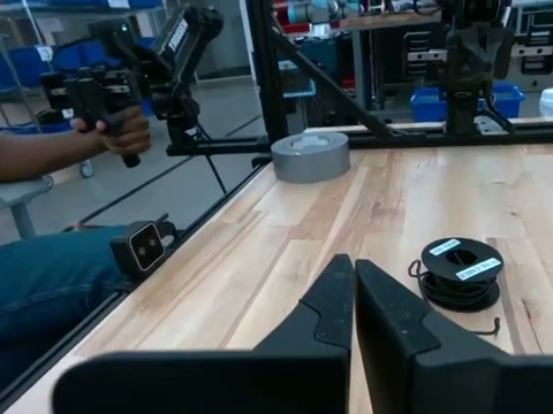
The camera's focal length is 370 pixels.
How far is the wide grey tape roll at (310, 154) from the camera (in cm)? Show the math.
Actual size ≈ 12.6 cm
Edge pixels: (274, 161), (348, 153)
Size in pixels = √((348 - 274)² + (161 - 153)²) = 74 px
Distance = focal length · actual size / size in pixels = 370 · 12.6 / 74 = 63.0 cm
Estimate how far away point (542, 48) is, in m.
0.44
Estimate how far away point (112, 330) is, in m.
0.34
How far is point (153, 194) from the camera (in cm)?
281.0
